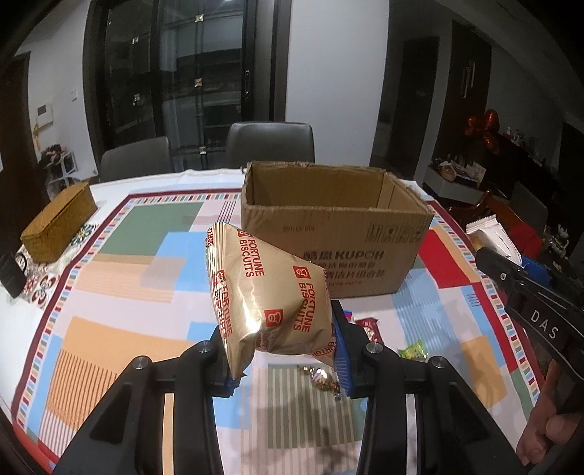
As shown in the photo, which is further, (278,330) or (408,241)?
(408,241)

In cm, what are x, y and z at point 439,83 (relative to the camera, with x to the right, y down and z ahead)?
(168.2, -184.6, 156.4)

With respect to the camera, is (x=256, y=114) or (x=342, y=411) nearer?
(x=342, y=411)

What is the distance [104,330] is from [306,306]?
0.346m

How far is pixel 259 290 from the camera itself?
74 millimetres

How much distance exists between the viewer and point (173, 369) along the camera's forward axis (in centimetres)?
6.5

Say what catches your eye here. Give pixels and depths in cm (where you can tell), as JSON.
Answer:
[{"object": "colourful patchwork cloth", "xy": [128, 285], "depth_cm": 30.9}, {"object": "gold-wrapped candy", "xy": [321, 378], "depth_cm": 21.7}, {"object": "open cardboard box", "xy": [336, 256], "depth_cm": 25.8}, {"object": "woven box", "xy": [58, 227]}]

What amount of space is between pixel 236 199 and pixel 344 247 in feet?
1.171

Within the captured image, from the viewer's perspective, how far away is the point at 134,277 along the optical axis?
1.059 feet

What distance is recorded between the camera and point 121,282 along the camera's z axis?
31.1 centimetres

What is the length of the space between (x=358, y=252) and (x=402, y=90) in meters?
3.576

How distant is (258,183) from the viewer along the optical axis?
34.0 centimetres

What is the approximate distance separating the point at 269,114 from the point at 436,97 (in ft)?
6.724

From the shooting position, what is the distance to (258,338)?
68 mm

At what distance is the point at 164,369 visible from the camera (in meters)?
0.064

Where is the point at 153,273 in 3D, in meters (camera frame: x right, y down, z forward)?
(-0.233, 0.043, 0.335)

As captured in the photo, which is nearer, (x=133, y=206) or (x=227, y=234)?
(x=227, y=234)

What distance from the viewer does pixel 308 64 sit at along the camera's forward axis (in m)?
0.964
